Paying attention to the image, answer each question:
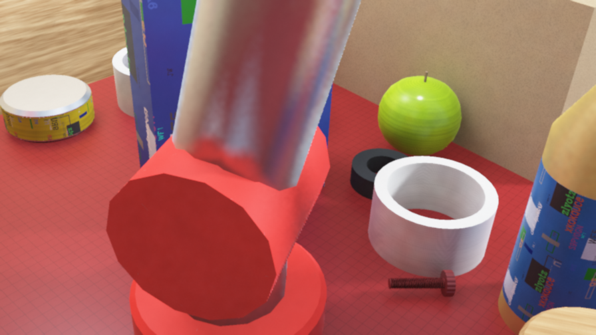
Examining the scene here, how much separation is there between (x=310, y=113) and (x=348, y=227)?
9.01 inches

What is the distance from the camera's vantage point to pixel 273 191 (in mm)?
335

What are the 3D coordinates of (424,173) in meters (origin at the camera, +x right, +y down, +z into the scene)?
(0.106, 0.005, 0.533)

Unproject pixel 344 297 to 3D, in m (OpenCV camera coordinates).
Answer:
(0.034, 0.094, 0.462)

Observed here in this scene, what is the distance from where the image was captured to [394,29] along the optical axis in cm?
65.3

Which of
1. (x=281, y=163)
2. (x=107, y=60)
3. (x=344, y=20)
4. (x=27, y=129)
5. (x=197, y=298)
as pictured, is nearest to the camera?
(x=344, y=20)

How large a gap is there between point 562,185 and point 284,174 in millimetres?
166

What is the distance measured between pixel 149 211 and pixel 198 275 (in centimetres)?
4.5

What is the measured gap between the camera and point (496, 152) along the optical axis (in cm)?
61.4

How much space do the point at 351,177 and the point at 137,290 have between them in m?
0.23

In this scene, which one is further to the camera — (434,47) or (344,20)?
(434,47)

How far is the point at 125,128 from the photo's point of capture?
0.64 m

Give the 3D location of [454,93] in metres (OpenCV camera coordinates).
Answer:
(0.149, -0.071, 0.608)

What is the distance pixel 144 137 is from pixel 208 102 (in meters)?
0.22

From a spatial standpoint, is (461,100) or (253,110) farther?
(461,100)

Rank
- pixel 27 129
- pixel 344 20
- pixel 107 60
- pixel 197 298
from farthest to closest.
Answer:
pixel 107 60 → pixel 27 129 → pixel 197 298 → pixel 344 20

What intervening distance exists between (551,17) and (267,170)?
1.069ft

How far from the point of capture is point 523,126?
58.2cm

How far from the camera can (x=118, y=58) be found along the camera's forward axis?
66.9 centimetres

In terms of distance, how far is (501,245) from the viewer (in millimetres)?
517

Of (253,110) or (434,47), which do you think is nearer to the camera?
(253,110)

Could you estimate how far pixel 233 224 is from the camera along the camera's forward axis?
31.8cm

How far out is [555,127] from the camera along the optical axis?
379 millimetres
